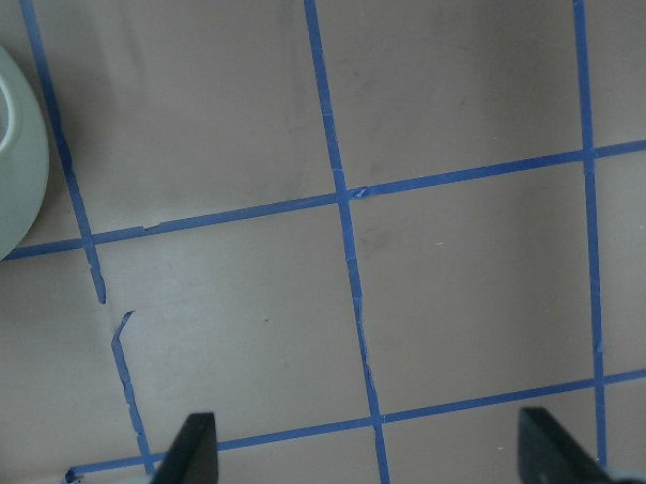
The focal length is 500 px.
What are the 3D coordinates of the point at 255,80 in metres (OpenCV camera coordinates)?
(-0.061, -0.145, 0.447)

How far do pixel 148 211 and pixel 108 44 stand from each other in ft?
0.493

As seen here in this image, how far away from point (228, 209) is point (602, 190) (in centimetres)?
36.2

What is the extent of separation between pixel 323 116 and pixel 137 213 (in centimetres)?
19.7

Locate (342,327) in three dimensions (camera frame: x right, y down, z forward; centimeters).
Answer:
(2.0, 8.7, 50.2)

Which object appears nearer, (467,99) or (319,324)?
(467,99)

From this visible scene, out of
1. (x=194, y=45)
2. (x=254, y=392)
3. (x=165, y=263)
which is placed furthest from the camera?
(x=254, y=392)

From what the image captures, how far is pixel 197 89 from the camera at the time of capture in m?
0.447

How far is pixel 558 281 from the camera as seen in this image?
498mm

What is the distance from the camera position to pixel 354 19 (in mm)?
437

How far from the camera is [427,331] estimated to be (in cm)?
50.6

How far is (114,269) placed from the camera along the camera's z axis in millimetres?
482

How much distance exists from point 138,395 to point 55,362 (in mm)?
89

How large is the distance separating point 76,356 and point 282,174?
10.94 inches

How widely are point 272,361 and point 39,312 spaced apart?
0.768 feet

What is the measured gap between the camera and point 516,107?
18.04 inches

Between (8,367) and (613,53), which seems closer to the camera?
(613,53)

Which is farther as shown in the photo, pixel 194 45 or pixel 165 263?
pixel 165 263

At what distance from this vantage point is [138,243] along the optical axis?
476 millimetres

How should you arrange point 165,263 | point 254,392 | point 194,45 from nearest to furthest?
point 194,45 < point 165,263 < point 254,392

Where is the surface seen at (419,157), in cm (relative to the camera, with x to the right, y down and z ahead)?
(9.1, -7.9, 46.6)

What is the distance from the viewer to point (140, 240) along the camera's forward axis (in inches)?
18.75

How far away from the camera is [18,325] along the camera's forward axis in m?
0.491
